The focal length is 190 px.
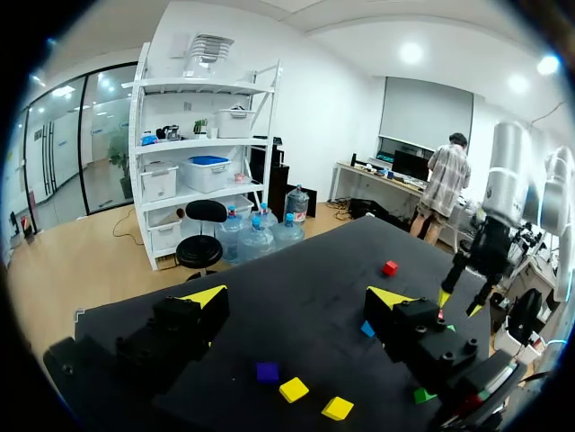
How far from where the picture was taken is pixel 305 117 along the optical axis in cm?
211.7

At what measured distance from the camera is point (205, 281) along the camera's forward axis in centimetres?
38.0

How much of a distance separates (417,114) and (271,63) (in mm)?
2362

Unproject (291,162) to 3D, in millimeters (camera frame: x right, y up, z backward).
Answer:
(-56, 717, -2289)

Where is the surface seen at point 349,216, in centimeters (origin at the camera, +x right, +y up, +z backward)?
(78.5, 5.2, -268.4)

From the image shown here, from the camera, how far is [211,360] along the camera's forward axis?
0.219m

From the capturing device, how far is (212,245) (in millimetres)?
1118

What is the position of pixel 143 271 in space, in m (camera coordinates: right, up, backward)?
(-1.270, -0.426, -1.151)

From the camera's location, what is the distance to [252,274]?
430 mm

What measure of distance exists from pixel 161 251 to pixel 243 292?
127.4 cm

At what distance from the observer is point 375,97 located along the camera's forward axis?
102.60 inches

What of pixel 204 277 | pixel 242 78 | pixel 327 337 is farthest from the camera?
pixel 242 78

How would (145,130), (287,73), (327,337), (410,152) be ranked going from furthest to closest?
(410,152)
(287,73)
(145,130)
(327,337)

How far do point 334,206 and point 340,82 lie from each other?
192.9 centimetres

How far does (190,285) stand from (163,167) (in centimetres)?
109.9

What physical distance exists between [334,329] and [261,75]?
2137 millimetres

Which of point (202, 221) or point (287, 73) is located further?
point (287, 73)

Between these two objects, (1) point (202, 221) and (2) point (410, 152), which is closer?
(1) point (202, 221)

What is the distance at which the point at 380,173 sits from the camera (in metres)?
2.452

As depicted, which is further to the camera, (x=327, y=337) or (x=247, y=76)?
(x=247, y=76)

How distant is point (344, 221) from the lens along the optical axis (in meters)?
2.483

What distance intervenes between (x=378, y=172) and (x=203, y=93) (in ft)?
7.873

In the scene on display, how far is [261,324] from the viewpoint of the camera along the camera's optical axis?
31.0 centimetres
